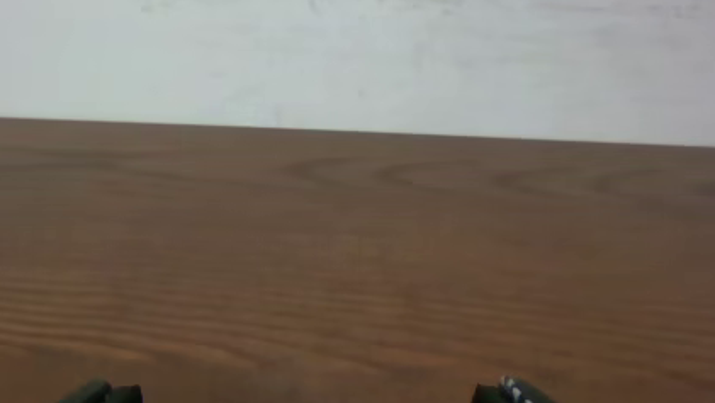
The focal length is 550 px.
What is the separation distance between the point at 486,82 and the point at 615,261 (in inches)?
9.53

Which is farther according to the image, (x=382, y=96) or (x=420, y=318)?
(x=382, y=96)

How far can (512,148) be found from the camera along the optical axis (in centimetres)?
60.7

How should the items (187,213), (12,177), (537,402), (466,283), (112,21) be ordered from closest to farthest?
1. (537,402)
2. (466,283)
3. (187,213)
4. (12,177)
5. (112,21)

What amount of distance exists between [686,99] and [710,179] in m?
0.095

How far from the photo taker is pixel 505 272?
41.3cm

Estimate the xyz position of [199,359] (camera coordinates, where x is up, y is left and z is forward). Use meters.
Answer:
(-0.093, 0.093, 0.314)

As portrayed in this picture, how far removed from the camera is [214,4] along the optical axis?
547mm

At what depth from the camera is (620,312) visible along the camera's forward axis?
38.6cm

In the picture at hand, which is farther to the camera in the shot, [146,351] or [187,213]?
[187,213]

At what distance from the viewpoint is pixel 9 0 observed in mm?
536

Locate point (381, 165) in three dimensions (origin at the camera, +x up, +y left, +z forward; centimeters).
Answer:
(3.5, -2.2, 55.0)

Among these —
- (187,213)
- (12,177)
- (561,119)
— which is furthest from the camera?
(561,119)

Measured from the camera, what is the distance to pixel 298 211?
18.29 inches

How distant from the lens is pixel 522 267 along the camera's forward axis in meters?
0.421

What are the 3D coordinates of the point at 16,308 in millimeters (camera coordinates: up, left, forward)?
(-69, 221, 336)

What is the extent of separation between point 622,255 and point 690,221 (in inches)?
3.92

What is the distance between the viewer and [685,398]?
1.060ft

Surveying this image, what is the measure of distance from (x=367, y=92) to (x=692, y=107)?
0.347m

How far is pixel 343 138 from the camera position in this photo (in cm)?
60.1

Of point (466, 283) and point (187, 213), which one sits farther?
point (187, 213)

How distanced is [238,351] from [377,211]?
0.193 m

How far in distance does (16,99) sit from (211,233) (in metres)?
0.341
